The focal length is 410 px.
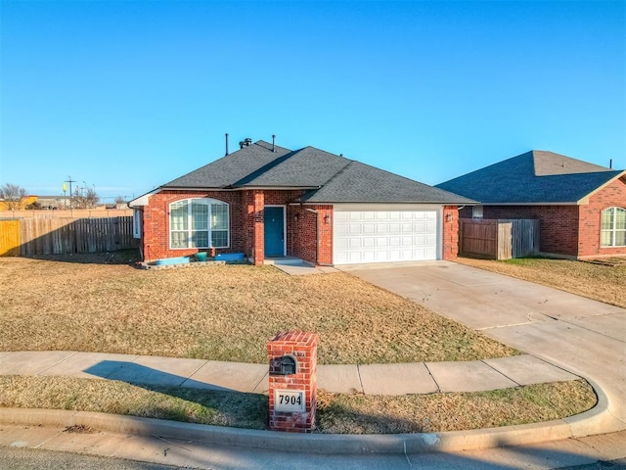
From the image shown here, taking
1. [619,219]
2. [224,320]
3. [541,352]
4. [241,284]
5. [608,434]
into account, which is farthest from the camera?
[619,219]

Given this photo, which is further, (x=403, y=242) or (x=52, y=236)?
(x=52, y=236)

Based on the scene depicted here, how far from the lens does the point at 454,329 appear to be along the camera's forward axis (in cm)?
838

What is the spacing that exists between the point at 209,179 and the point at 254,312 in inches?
382

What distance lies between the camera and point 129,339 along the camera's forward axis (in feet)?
25.7

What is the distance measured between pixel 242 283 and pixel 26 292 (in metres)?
6.15

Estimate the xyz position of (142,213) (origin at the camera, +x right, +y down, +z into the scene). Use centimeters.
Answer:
(-751, -92, 1812)

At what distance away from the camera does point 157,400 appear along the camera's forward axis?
17.3ft

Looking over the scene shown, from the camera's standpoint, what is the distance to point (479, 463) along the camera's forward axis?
4.25m

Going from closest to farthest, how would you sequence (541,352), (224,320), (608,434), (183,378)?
(608,434) → (183,378) → (541,352) → (224,320)

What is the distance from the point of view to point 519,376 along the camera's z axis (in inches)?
242

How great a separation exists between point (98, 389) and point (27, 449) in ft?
3.81

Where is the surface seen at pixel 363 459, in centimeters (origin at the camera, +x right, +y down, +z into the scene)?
(53, 236, 433)

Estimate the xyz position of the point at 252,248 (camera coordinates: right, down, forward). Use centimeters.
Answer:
(-242, 53, 1661)

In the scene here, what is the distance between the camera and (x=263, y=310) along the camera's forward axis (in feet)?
31.6

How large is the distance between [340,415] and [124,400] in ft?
9.12

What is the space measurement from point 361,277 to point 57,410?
10212 mm

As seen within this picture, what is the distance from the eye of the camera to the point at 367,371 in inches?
247

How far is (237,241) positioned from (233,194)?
208cm

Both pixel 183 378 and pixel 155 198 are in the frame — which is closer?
pixel 183 378

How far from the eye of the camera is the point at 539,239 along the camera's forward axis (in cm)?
2041

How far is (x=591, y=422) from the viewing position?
494cm

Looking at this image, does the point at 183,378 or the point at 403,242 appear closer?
the point at 183,378
